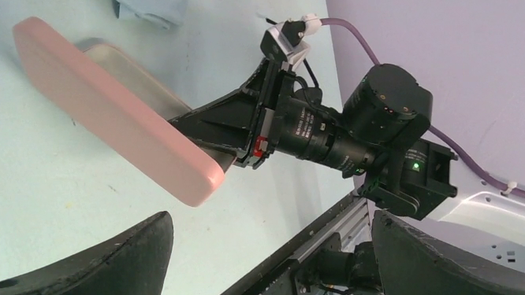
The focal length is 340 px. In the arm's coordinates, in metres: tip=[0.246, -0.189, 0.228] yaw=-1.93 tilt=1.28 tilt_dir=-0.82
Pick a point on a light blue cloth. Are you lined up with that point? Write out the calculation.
Light blue cloth: pixel (151, 5)
Going straight down, the gripper lands at: (48, 223)
Gap right in the picture ~ 0.077 m
Gap up in the picture ~ 0.235 m
Picture right, in the arm's axes = (cos(yaw), sin(yaw)) = (cos(-1.93), sin(-1.93)) = (-0.352, -0.936)
Picture up, in the arm's axes = (-sin(yaw), cos(yaw)) = (0.936, -0.352)
Move = gap right * picture right + gap up * picture up = 0.077 * (-0.352, -0.936) + 0.235 * (0.936, -0.352) = (0.193, -0.155) m
Target = tip + move = (0.246, -0.189) + (0.193, -0.155) = (0.439, -0.344) m
Distance to move = sqrt(0.193**2 + (-0.155)**2) = 0.248 m
Lined up (within 0.02 m)? 0.248 >= 0.02, so no
